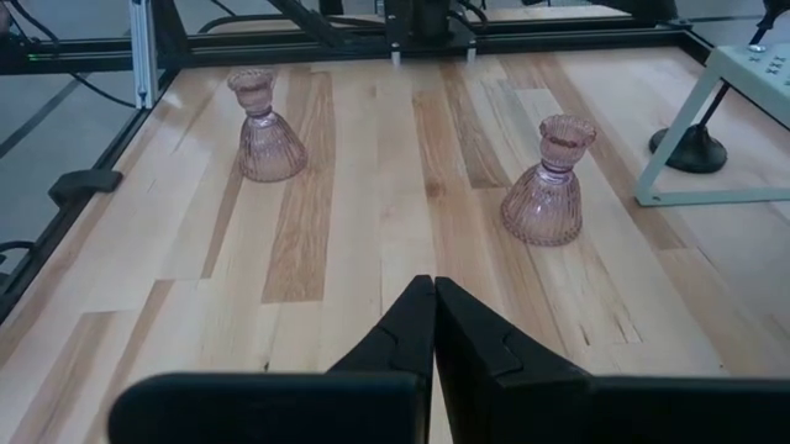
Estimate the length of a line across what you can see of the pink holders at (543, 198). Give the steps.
True size ~ 10.2 cm
Edges: (536, 244), (557, 115)
Size in pixels = sqrt((557 - 536)**2 + (244 - 115)**2) = 131 px
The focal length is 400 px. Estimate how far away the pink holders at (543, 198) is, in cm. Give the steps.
Depth = focal length * true size / size in pixels = 400 * 10.2 / 131 = 31.1 cm
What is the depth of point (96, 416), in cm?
24.2
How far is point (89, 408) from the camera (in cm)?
24.5
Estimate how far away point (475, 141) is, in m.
0.43
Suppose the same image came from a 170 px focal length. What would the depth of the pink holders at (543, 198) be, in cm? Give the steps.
Depth = focal length * true size / size in pixels = 170 * 10.2 / 131 = 13.2 cm
